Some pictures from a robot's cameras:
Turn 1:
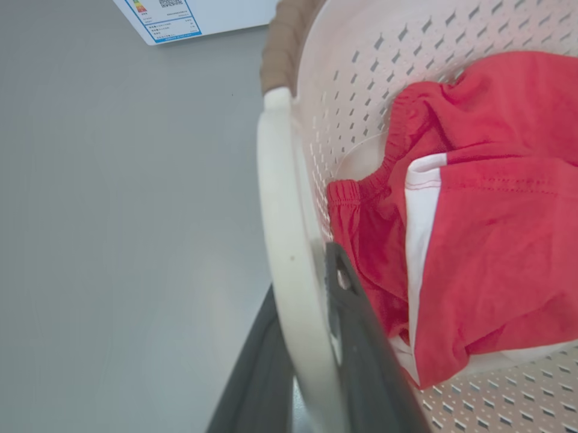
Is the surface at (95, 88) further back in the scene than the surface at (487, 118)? Yes
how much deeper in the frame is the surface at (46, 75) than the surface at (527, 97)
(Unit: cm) 15.0 cm
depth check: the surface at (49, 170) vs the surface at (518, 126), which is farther The surface at (49, 170)
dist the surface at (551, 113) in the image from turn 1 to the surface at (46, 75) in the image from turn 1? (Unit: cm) 39.7 cm
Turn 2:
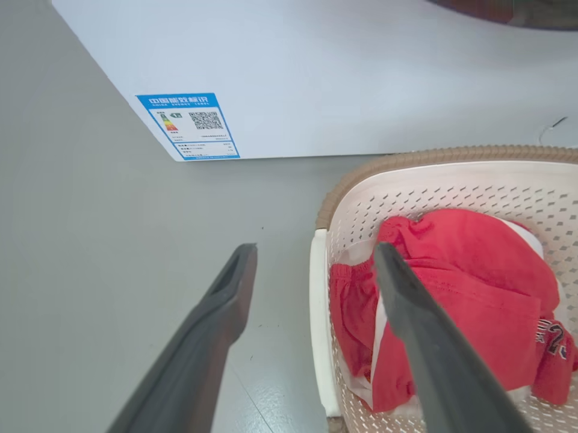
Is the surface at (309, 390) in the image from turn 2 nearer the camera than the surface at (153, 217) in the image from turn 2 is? Yes
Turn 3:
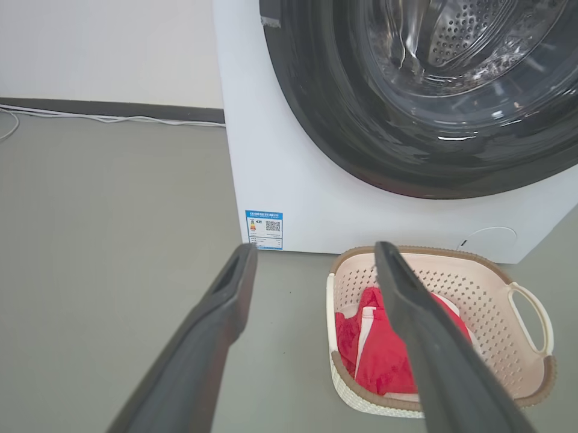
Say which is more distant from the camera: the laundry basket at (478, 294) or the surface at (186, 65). The surface at (186, 65)
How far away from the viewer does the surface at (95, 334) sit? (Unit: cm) 53.9 cm
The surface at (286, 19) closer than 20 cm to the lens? No
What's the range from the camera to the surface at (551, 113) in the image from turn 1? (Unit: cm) 13.9 cm
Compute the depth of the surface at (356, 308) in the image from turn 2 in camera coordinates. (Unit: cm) 26.3 cm
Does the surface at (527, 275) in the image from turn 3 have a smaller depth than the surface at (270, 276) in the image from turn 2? No
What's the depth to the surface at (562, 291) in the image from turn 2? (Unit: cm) 26.6 cm
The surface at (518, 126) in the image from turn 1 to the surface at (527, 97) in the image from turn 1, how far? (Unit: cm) 1.7 cm
